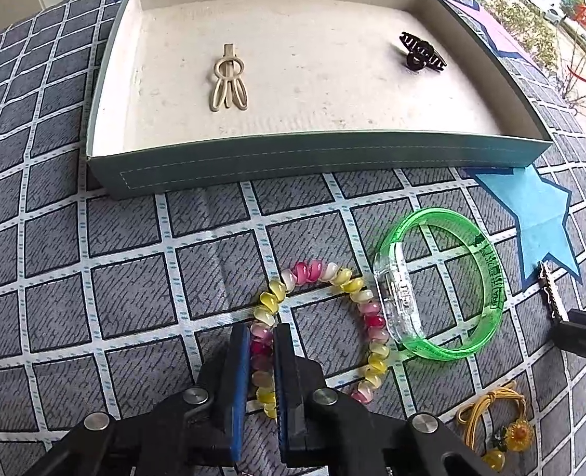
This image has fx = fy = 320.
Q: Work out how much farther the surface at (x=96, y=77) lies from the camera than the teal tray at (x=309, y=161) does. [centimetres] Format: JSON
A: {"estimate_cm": 2}
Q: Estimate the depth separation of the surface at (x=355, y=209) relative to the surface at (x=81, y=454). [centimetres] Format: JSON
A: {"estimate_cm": 10}
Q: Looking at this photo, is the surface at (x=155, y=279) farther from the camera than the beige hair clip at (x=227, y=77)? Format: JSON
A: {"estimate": false}
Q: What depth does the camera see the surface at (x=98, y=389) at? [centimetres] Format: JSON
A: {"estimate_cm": 10}
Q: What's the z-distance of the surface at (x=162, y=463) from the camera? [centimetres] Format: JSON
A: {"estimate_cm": 5}
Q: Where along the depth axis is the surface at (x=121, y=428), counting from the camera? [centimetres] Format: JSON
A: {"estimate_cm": 6}
